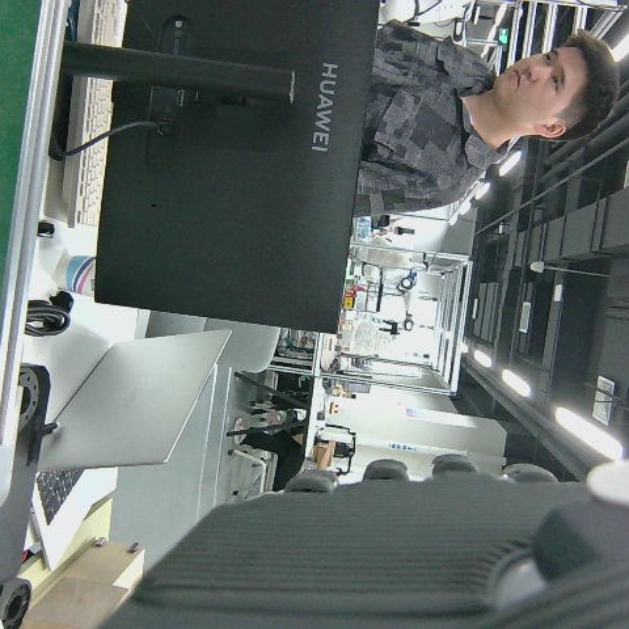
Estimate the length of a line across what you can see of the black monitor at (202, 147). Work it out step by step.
Actual size ≈ 30.6 cm
Opposite edges: (114, 136), (356, 167)
Size in the image = √((356 - 114)² + (167 - 136)²) = 244 px
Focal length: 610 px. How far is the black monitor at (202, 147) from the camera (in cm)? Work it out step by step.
Depth = focal length × actual size / size in the image = 610 × 30.6 / 244 = 76.5 cm
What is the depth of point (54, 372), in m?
0.845
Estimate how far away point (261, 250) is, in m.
0.752
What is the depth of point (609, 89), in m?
1.124
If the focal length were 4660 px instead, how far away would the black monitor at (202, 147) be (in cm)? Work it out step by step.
Depth = focal length × actual size / size in the image = 4660 × 30.6 / 244 = 584.4 cm
